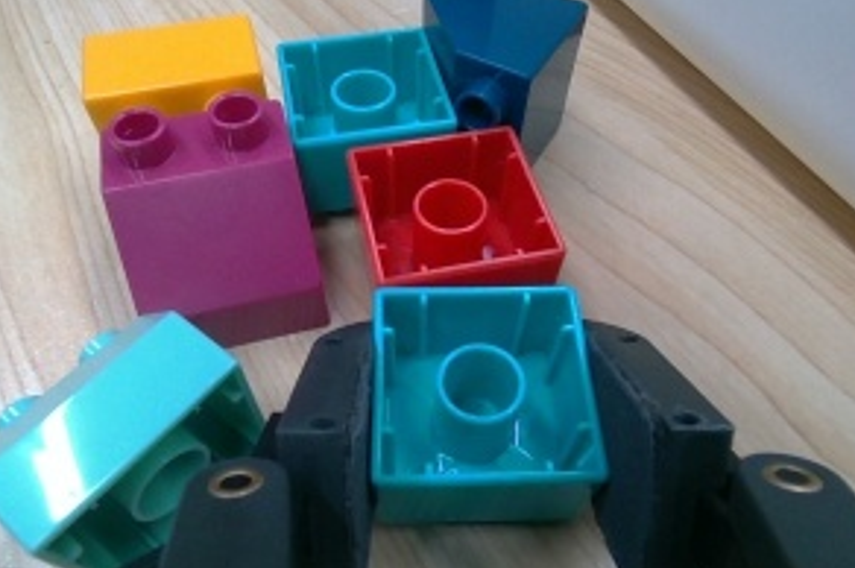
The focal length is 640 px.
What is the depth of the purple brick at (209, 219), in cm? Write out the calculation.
Real size ≈ 4.1 cm
Edge pixels: (186, 115), (237, 344)
Size in the image = √((237 − 186)² + (344 − 115)²) = 235 px
Distance = focal length × real size / size in the image = 640 × 4.1 / 235 = 11.2 cm
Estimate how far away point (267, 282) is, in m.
0.110
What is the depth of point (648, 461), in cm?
6.6
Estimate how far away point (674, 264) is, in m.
0.132
